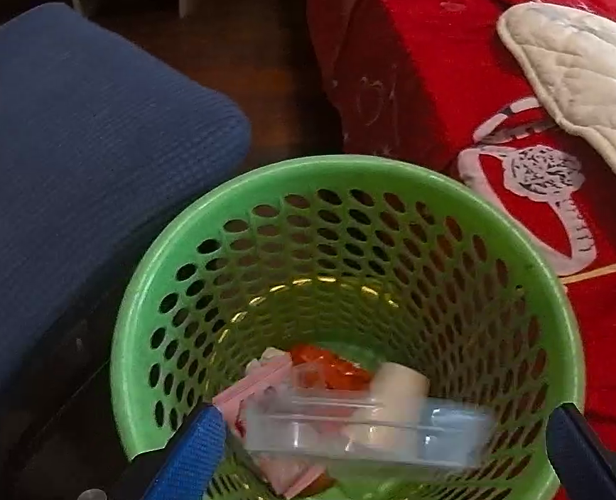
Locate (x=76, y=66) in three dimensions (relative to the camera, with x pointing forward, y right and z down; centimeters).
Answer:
(35.6, -23.0, -17.8)

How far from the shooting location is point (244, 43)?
112.4 centimetres

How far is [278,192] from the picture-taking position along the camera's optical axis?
0.959 feet

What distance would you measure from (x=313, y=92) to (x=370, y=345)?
0.76 meters

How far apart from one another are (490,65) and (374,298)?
10.11 inches

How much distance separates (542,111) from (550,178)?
0.07 m

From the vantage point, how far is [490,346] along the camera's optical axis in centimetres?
30.2

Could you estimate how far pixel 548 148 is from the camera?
30.8 centimetres

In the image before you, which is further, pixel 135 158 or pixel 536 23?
pixel 536 23

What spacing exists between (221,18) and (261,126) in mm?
522

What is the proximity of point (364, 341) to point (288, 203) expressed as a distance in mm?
204

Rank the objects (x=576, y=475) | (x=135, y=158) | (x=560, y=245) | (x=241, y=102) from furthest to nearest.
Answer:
(x=241, y=102) > (x=135, y=158) > (x=560, y=245) > (x=576, y=475)

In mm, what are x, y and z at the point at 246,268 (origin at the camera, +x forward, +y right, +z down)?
(331, -47, 13)

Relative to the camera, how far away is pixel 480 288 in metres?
0.30

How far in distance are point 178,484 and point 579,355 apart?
8.97 inches

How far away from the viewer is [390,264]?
1.185 ft

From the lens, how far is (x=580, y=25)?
34.1cm

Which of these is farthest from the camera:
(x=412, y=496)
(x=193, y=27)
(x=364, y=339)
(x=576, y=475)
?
(x=193, y=27)

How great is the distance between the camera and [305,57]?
111.0 centimetres

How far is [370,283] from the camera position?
39.8cm

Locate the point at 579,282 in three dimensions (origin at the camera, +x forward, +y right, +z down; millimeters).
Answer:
(245, 175, 19)

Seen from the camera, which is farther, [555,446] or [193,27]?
[193,27]

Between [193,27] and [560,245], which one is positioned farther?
[193,27]
